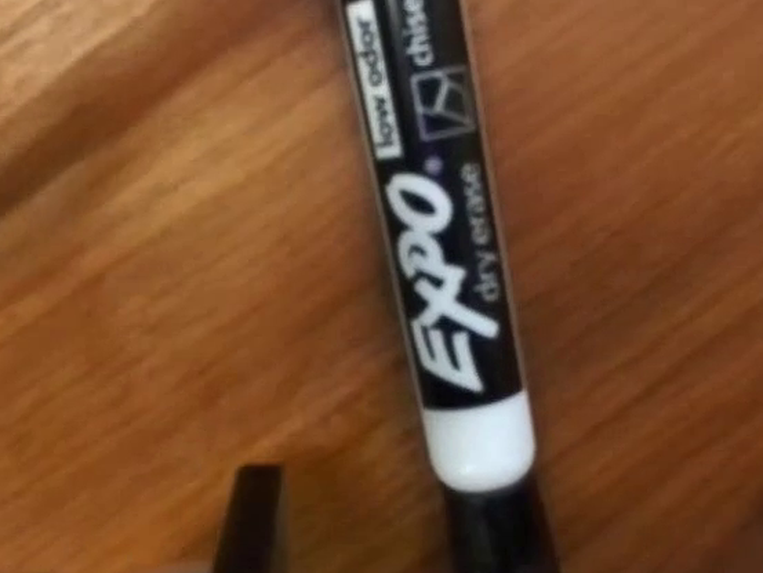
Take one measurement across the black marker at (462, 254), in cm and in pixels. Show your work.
True span: about 1.7 cm
Edges: (390, 267), (503, 247)
Span in the image = sqrt((503 - 390)^2 + (267 - 247)^2) = 115 px
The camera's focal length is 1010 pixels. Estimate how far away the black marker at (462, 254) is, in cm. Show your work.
Depth = focal length * true span / span in the image = 1010 * 1.7 / 115 = 14.9 cm
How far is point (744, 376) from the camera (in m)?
0.16
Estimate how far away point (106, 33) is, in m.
0.15
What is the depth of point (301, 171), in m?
0.15
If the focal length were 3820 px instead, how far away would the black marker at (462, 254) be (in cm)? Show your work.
Depth = focal length * true span / span in the image = 3820 * 1.7 / 115 = 56.5 cm
